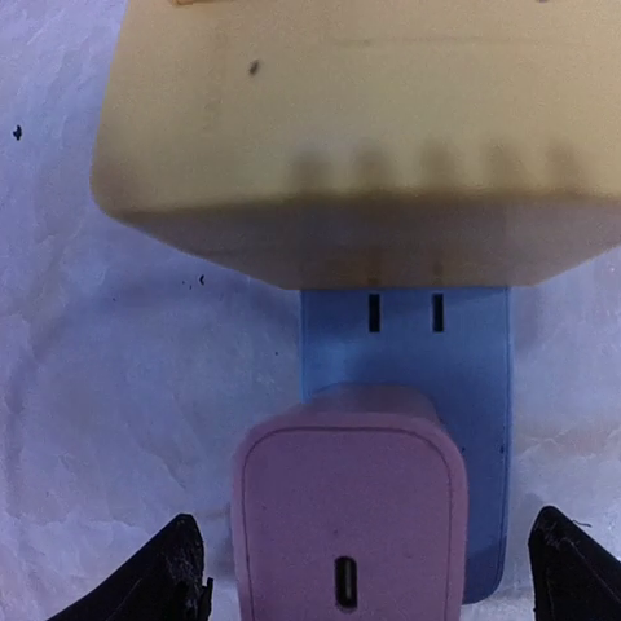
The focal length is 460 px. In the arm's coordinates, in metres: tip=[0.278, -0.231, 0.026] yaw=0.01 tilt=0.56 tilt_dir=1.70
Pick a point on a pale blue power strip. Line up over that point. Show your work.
Pale blue power strip: pixel (440, 342)
Spot straight below the gripper: (370, 509)
Error right in the picture ≈ 0.016 m
Error up in the picture ≈ 0.044 m
Picture right, in the arm's axes = (cos(yaw), sin(yaw)) = (cos(0.01), sin(0.01)) = (1.000, 0.010)
Picture up, in the arm's axes = (-sin(yaw), cos(yaw)) = (-0.010, 1.000)
Move = error right * picture right + error up * picture up = 0.016 * (1.000, 0.010) + 0.044 * (-0.010, 1.000) = (0.016, 0.044) m
Target = tip + move = (0.278, -0.231) + (0.016, 0.044) = (0.294, -0.187) m
Distance to move = sqrt(0.016^2 + 0.044^2) = 0.047 m
Lined up before moving (within 0.02 m)? 0.047 >= 0.02, so no
